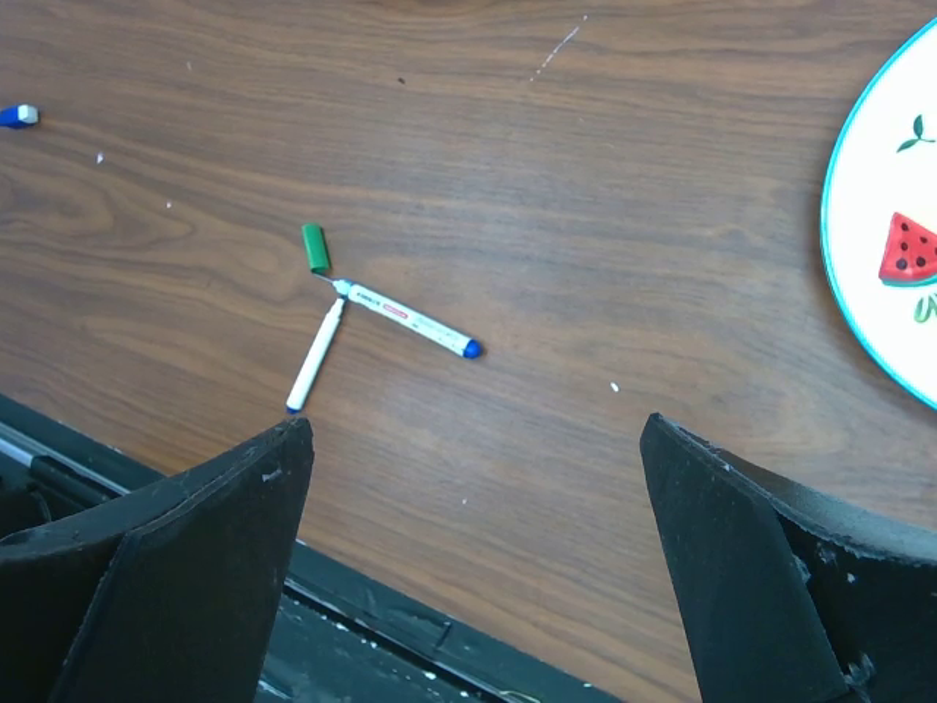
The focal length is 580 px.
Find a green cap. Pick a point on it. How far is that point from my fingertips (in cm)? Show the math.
Where the fingertips would meet: at (474, 430), depth ≈ 14.9 cm
Green cap: at (314, 240), depth ≈ 37.1 cm
Ahead = object depth - fingertip depth = 37.1 - 14.9 = 22.2 cm
Right of the fingertips ≈ -10.6 cm
Down from the fingertips ≈ -9.5 cm
Straight-line distance = √(ahead² + right² + down²) = √(22.2² + (-10.6)² + (-9.5)²) = 26.4 cm
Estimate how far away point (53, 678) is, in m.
0.064
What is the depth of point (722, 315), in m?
0.295
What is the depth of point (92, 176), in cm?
45.7
